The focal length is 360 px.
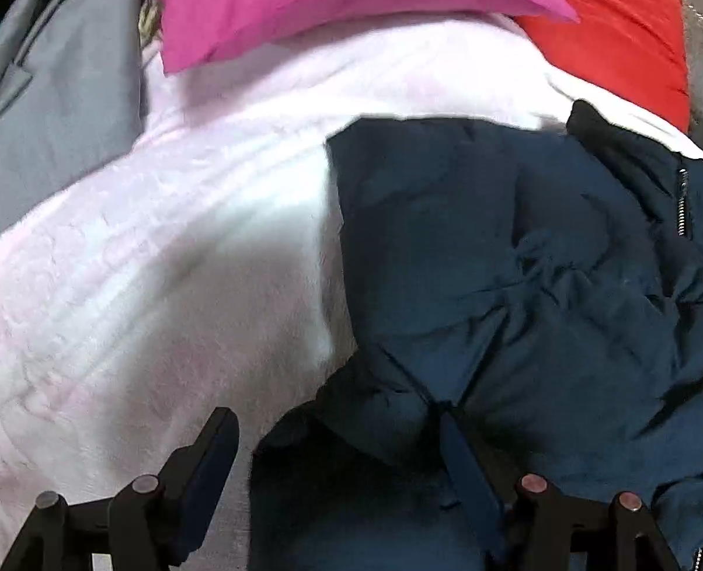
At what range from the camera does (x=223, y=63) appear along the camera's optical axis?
0.968 feet

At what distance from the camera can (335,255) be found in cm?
18.9

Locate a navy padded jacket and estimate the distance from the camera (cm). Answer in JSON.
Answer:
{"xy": [540, 293], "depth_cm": 13.6}

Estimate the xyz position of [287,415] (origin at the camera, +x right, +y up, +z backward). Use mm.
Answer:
(-25, -50, -132)

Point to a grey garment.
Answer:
[39,113]

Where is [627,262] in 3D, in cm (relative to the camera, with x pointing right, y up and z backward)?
(13.9, 1.6, -14.1)

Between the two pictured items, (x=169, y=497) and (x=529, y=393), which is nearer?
(x=169, y=497)

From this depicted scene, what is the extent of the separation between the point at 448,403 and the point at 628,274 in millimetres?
115

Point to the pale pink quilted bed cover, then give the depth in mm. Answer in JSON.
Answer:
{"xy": [114, 317], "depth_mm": 166}

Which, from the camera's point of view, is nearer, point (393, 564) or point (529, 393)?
point (393, 564)

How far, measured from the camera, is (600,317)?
12.4 centimetres

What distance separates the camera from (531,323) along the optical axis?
0.422 feet

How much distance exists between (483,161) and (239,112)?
22.4 cm

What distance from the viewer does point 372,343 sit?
128mm

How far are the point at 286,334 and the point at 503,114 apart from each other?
28.1cm

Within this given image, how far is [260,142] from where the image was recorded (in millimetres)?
261

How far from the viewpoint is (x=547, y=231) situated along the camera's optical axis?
15.6 centimetres

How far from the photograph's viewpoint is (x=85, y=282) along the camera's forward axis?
0.18 m

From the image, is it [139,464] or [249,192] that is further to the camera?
[249,192]

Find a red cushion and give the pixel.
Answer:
(622, 31)

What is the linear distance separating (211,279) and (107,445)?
0.10 metres
